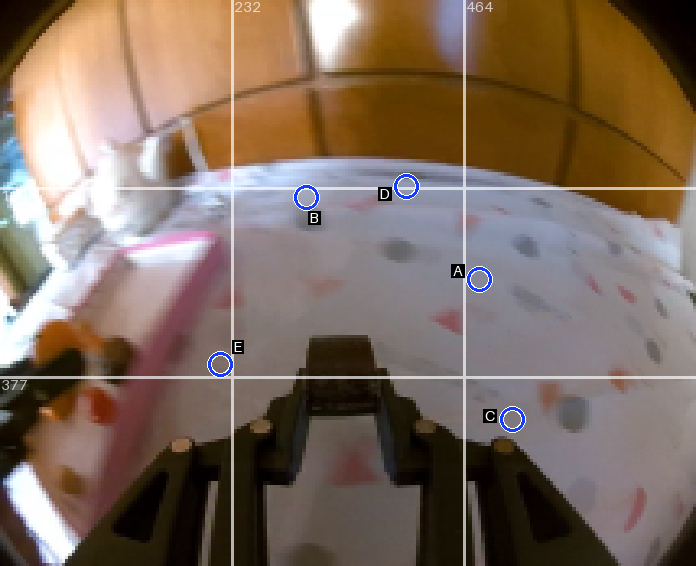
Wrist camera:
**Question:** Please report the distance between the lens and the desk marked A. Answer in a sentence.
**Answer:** The scene depth at the desk marked A is 210 mm.

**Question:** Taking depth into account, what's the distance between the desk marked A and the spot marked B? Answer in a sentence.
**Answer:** The distance of the desk marked A from the spot marked B is about 235 mm.

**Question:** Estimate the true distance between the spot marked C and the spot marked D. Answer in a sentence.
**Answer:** The Euclidean distance from the spot marked C to the spot marked D measures 295 mm.

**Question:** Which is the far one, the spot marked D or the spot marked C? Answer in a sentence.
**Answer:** Of the pair the spot marked D and the spot marked C, the one farther out is the spot marked D.

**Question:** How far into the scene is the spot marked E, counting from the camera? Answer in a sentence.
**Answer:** The distance between the lens and the spot marked E is 174 mm.

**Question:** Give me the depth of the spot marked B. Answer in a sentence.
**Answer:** Along the camera's viewing axis, the spot marked B is 328 mm out.

